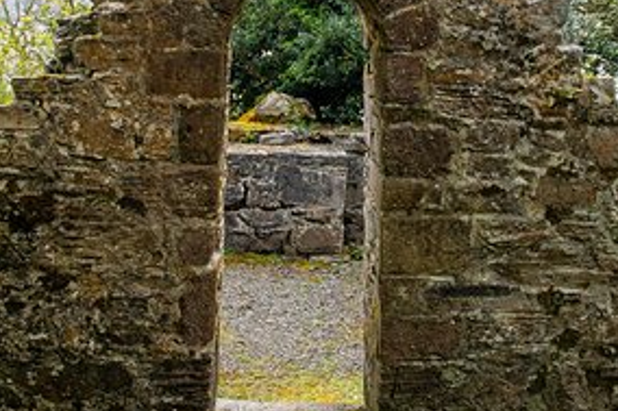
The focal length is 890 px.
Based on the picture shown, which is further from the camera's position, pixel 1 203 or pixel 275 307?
pixel 275 307

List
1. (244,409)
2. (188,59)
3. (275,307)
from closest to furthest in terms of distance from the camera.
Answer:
1. (188,59)
2. (244,409)
3. (275,307)

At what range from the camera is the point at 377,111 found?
4597mm

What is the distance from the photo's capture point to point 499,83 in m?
4.45

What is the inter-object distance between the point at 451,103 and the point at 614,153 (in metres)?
0.87

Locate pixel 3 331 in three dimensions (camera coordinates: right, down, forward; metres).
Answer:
(-1.53, 0.62, 4.55)

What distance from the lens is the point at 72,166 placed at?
4.44 meters

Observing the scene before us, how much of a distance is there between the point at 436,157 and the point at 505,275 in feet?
2.29

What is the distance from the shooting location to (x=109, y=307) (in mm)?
4546

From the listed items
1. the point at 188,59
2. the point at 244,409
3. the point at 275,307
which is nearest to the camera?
the point at 188,59

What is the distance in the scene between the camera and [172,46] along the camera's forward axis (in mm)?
4366

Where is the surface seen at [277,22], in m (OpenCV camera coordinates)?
(-0.49, -2.80, 13.42)

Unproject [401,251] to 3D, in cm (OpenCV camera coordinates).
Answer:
(46, 22, 452)

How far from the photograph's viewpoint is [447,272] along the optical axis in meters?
4.56

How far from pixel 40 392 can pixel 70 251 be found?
2.42 feet

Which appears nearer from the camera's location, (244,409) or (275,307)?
(244,409)

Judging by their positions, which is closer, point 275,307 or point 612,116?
point 612,116

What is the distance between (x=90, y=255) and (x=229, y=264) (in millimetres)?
5057

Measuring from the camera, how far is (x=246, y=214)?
9.83 metres

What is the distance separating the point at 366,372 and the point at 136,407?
4.49 ft

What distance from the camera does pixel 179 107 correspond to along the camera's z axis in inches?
174

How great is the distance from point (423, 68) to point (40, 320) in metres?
2.30

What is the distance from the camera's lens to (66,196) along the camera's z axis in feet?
14.6
